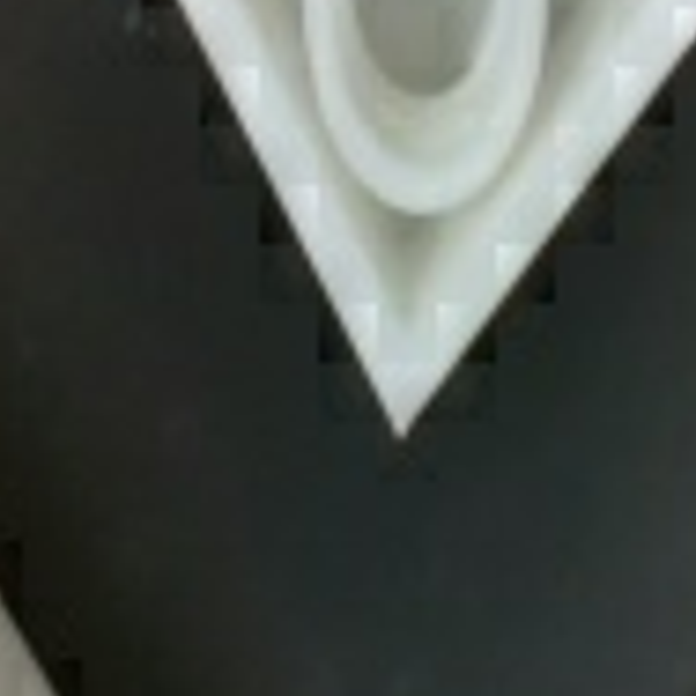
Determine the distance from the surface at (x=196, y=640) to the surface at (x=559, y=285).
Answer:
Straight line: 70 mm.
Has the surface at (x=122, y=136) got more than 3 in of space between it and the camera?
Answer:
Yes
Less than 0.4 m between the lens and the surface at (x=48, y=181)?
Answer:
Yes
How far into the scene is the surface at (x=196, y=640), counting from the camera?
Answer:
Depth: 203 mm.
